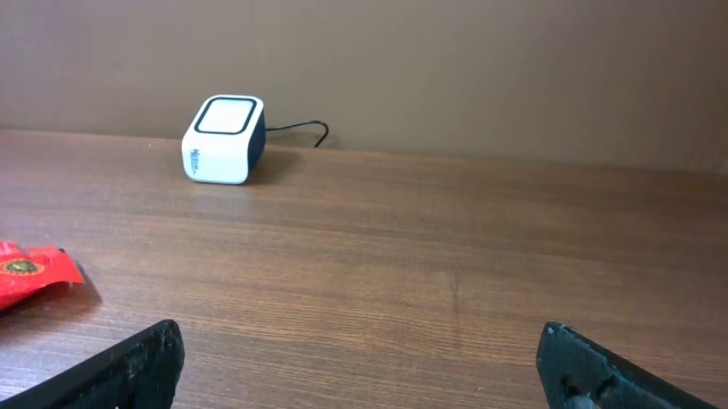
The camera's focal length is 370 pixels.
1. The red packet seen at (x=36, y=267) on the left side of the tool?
yes
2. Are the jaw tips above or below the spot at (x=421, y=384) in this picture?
above
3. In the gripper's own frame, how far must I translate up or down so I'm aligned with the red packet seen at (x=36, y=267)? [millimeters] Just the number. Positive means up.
-105
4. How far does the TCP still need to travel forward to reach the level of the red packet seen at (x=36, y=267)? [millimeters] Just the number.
182
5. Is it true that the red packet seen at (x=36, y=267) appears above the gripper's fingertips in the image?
yes
